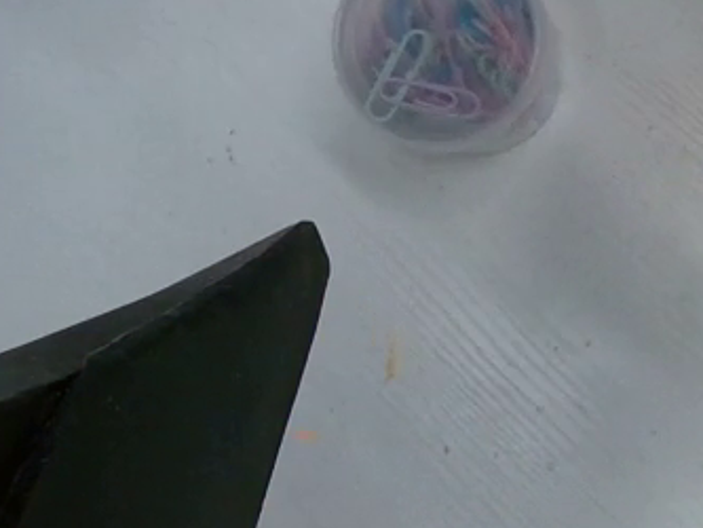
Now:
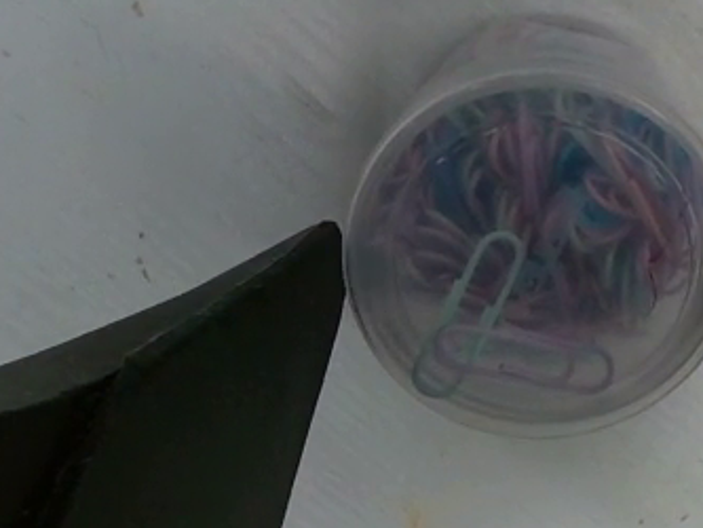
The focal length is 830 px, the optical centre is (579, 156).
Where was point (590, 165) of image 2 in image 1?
[474, 13]
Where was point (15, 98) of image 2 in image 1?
[177, 47]
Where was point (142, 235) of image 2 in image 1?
[235, 130]
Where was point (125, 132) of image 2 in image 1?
[234, 65]
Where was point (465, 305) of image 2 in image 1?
[410, 105]
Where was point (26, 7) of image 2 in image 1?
out of view
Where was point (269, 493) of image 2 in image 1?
on the gripper
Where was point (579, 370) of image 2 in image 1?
[477, 144]
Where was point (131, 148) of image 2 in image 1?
[236, 75]
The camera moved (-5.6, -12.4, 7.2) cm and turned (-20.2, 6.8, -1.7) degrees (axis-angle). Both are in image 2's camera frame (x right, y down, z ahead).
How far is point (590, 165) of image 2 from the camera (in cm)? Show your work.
Match in image 1: (474, 13)
Lens distortion: small
Corrected for the turn = (474, 13) rotated by (20.2, -6.8, 1.7) degrees = (358, -337)
Disparity in y = -337 - 165 = -502 px
Pixels from centre = -337 - 156 = -493 px
Depth = (focal length × move down - pixels from centre × move ahead) / disparity = (830 × (-12.4) - (-493) × 7.2) / (-502) = (-10292 - (-3549.6)) / (-502) = -6742.4 / (-502) = 13.4 cm
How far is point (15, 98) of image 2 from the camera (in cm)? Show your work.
Match in image 1: (177, 47)
Lens distortion: too large to triangulate
Depth ≈ 16.5 cm
